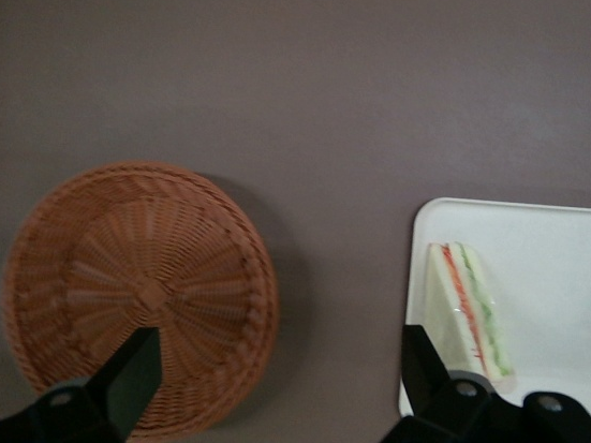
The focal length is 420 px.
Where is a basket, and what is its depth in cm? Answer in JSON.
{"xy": [135, 245], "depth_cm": 46.8}
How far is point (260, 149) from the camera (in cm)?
47.3
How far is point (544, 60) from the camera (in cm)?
45.6
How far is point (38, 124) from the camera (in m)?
0.49
